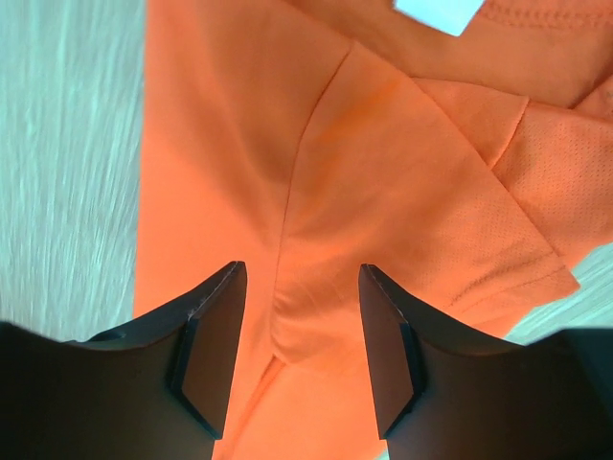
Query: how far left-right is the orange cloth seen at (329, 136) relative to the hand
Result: 12 mm right
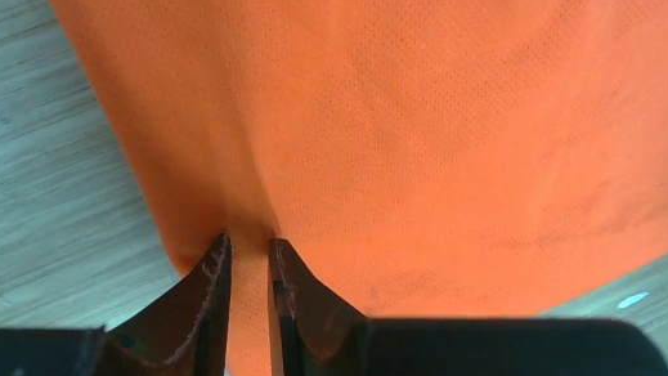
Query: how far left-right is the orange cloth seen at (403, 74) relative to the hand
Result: 43 mm right
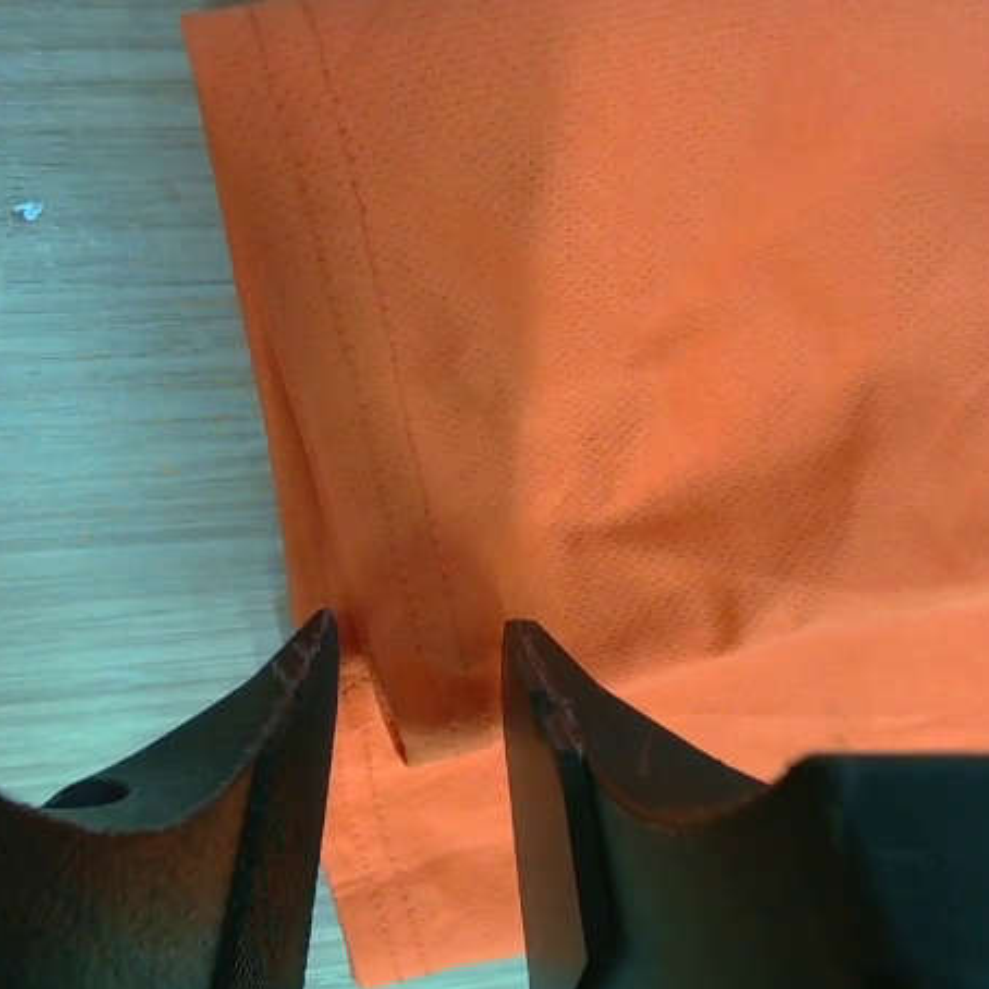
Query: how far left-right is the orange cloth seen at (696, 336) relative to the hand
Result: 46 mm right
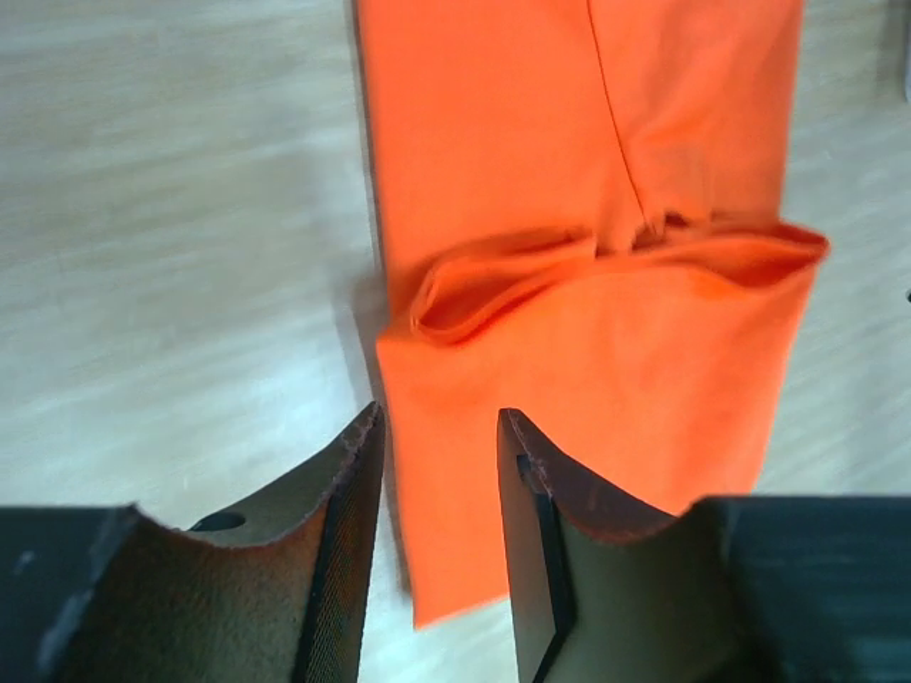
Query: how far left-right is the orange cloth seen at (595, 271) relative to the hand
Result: 66 mm right
